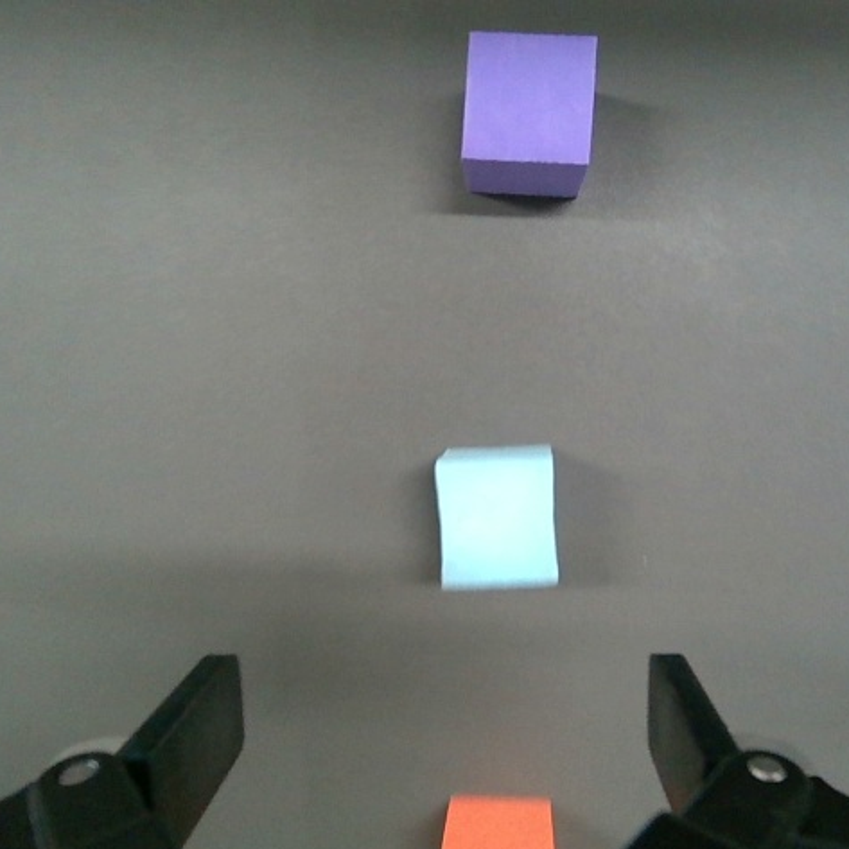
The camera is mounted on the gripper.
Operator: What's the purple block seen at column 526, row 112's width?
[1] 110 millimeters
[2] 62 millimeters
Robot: 2
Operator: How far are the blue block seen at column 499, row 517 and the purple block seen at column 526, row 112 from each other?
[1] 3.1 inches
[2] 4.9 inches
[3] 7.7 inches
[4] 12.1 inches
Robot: 3
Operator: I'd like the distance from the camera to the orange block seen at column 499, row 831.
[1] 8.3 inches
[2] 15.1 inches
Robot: 2
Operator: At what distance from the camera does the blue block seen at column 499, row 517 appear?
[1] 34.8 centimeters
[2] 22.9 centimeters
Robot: 1
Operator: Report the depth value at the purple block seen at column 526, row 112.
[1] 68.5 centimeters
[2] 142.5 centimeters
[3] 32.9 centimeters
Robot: 3
